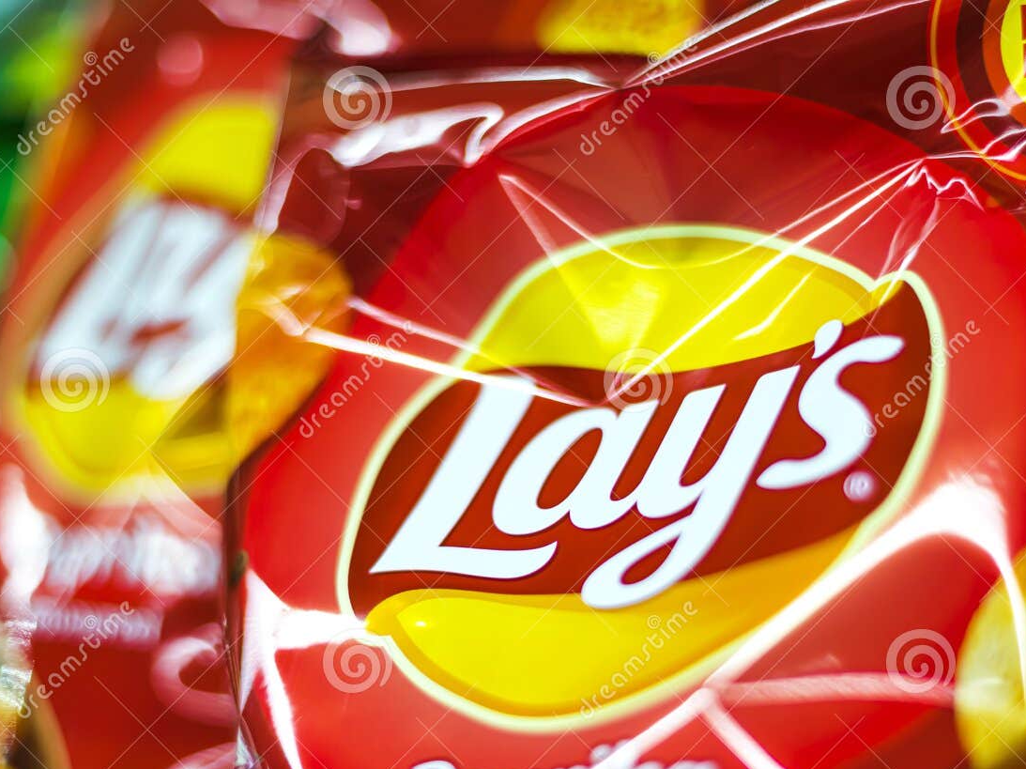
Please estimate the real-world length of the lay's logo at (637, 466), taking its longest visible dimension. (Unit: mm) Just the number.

130

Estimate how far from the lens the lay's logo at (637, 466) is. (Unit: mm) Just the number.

353

